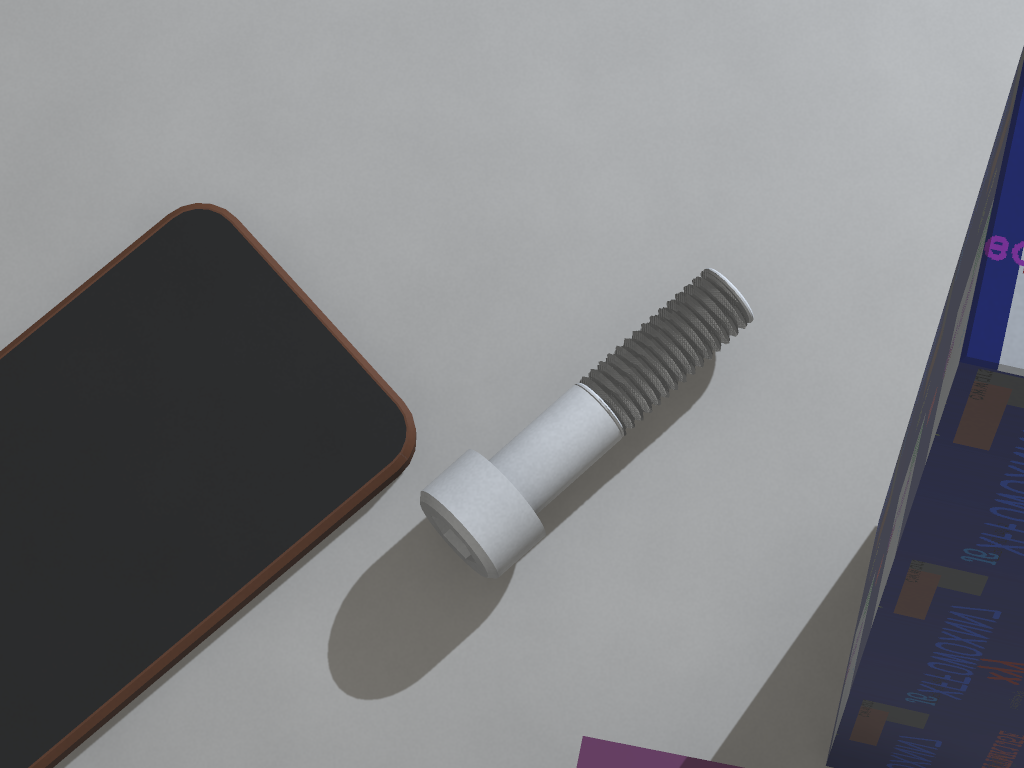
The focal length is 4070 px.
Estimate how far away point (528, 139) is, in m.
0.907
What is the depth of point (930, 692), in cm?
78.0
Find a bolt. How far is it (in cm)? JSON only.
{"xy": [577, 429], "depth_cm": 86.7}
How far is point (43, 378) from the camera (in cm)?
88.4
